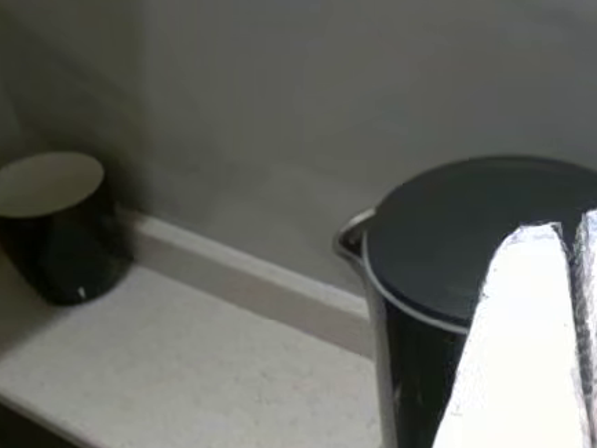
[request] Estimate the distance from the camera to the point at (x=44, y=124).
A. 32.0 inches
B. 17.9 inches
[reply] A
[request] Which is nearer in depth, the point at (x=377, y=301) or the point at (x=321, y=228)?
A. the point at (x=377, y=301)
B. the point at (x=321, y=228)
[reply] A
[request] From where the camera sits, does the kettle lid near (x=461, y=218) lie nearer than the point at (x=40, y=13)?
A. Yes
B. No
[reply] A
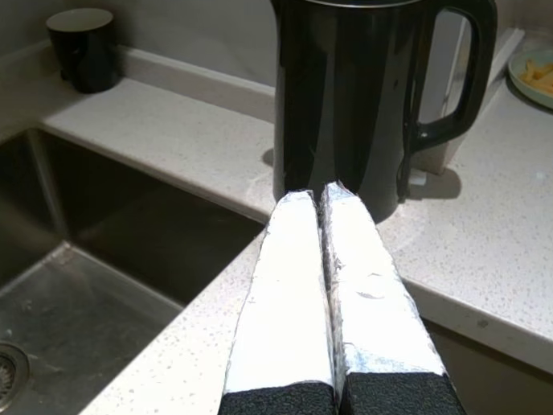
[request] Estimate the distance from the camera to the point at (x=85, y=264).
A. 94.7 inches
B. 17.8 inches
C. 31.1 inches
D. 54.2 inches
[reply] C
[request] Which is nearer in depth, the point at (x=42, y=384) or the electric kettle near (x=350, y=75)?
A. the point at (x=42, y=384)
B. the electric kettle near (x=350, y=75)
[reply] B
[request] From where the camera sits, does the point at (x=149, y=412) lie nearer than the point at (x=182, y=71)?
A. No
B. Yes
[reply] B
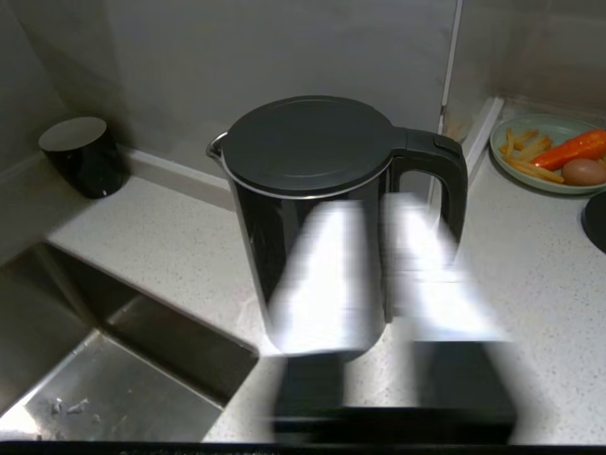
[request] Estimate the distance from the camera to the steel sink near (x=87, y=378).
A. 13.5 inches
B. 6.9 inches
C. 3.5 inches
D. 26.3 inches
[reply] D
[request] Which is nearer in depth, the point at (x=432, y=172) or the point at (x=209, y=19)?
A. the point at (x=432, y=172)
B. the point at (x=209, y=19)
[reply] A
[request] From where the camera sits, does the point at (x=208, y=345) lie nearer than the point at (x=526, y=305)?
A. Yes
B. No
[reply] B
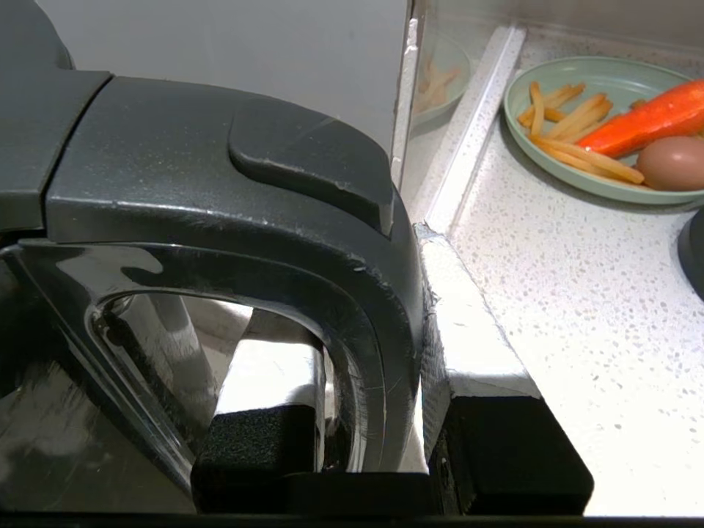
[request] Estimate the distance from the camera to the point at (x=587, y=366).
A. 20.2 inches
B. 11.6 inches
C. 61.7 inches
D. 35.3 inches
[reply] B
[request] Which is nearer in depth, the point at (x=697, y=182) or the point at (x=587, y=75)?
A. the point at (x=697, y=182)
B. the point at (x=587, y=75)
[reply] A
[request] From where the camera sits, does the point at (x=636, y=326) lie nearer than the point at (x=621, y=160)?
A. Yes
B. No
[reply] A
